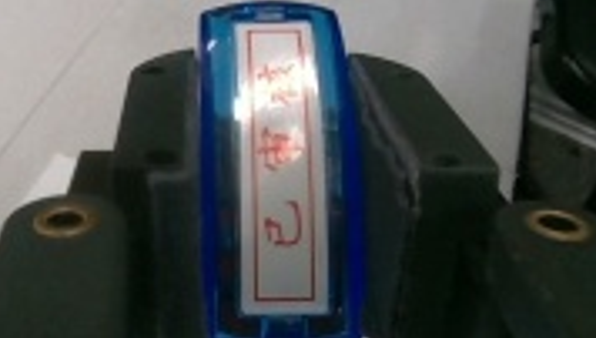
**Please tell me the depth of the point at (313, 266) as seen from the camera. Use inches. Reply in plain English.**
It's roughly 4.0in from the lens.

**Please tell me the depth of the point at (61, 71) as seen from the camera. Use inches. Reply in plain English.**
It's roughly 11.7in from the lens.

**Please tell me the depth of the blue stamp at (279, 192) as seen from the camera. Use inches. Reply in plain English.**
It's roughly 4.0in from the lens.

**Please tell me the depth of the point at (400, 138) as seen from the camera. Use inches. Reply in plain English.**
It's roughly 3.7in from the lens.

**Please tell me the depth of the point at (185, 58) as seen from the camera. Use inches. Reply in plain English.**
It's roughly 4.6in from the lens.

